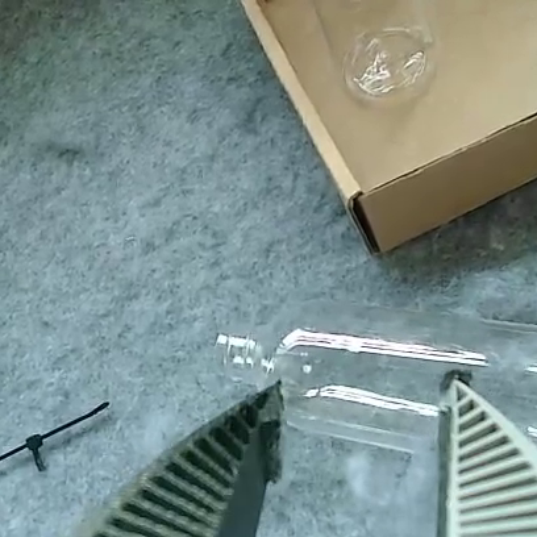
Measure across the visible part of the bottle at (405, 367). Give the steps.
Actual span ≈ 4.6 cm
Opposite edges: (391, 447), (415, 312)
Apparent span = √((415 - 391)² + (447 - 312)²) = 137 px
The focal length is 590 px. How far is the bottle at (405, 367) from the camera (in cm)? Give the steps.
Depth = focal length · actual span / apparent span = 590 · 4.6 / 137 = 19.8 cm
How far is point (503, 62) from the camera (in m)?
0.22
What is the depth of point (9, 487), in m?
0.23
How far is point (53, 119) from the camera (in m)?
0.29
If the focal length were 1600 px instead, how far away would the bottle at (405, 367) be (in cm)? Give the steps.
Depth = focal length · actual span / apparent span = 1600 · 4.6 / 137 = 53.7 cm
